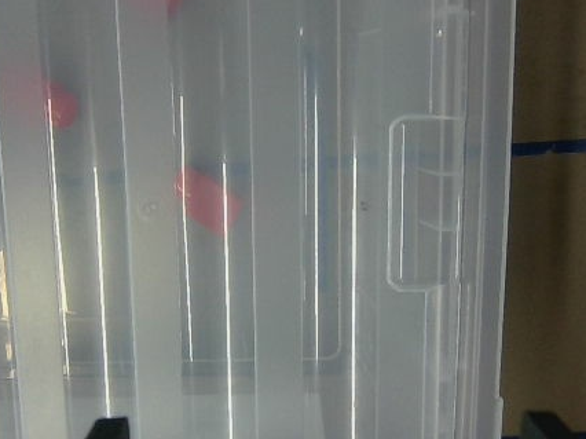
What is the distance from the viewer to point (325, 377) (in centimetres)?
35.2

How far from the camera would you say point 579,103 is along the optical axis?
479 millimetres

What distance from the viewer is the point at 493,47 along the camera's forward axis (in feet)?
0.970

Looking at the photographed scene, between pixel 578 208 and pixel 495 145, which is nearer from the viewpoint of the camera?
pixel 495 145

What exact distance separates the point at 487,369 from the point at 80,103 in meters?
0.247

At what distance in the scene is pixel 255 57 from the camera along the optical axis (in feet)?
1.045

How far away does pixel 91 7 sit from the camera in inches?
12.28

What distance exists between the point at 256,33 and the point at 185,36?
3.6 cm

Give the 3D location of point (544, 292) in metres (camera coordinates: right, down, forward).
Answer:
(0.197, 0.057, 0.507)

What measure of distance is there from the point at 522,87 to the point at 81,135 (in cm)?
32.4

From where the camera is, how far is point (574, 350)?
517 mm

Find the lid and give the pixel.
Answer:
(285, 73)

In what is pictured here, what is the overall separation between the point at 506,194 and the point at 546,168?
20.6 cm

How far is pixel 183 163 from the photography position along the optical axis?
329 millimetres

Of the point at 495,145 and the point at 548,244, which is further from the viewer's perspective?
the point at 548,244

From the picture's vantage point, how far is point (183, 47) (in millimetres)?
316

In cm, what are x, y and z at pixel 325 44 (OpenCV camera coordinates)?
(1.6, -8.9, 32.1)
